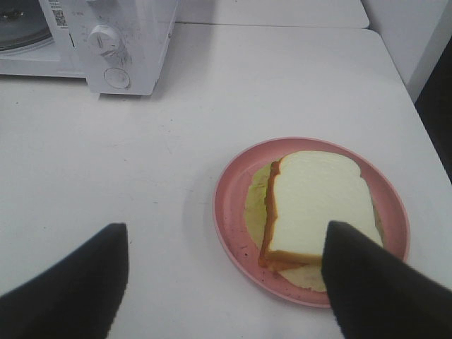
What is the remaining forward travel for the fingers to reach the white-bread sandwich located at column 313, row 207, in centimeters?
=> The along-axis distance from the fingertips to the white-bread sandwich located at column 313, row 207 works out to 21.2 centimeters.
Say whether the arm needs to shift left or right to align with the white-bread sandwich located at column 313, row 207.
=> To bring the tool in line with the white-bread sandwich located at column 313, row 207, nudge it right.
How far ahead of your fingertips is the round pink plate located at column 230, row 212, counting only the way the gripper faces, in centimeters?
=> The remaining forward travel before the fingers are even with the round pink plate located at column 230, row 212 is 25.5 centimeters.
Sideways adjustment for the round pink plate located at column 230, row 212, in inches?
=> The left/right displacement of the round pink plate located at column 230, row 212 relative to the tool tip is 0.4 inches right.
